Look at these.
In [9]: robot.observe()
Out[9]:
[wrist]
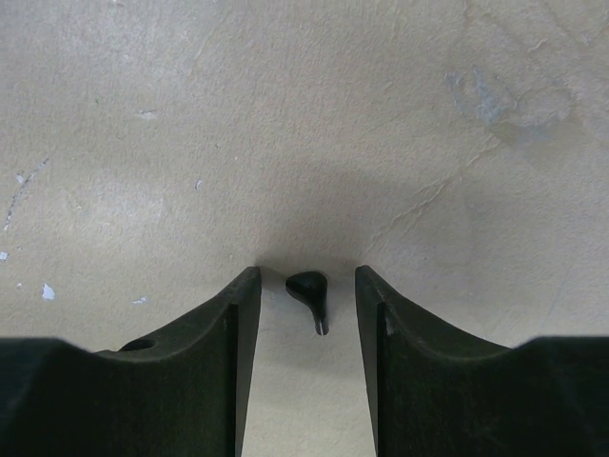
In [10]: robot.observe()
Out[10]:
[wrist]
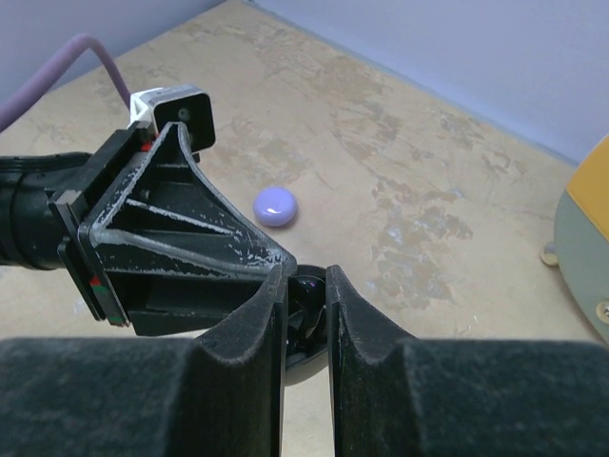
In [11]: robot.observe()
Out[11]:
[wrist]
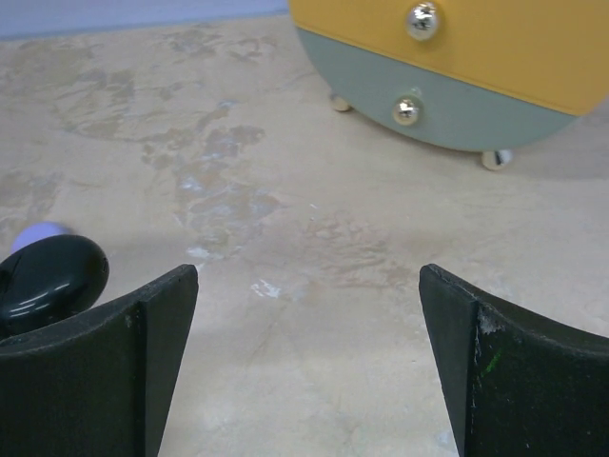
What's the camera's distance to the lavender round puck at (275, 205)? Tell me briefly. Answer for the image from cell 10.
Approximately 42.1 centimetres.
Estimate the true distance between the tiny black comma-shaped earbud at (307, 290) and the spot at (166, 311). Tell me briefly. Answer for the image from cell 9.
Roughly 6.1 centimetres.
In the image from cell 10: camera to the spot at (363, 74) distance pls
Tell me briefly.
Its depth is about 58.3 centimetres.
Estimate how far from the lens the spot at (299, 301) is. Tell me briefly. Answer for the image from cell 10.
Approximately 15.4 centimetres.
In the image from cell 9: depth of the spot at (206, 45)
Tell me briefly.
Maybe 11.8 centimetres.
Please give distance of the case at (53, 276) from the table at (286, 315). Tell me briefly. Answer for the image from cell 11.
Close to 17.5 centimetres.
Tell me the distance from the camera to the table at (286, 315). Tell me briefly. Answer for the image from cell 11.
29.3 centimetres from the camera.
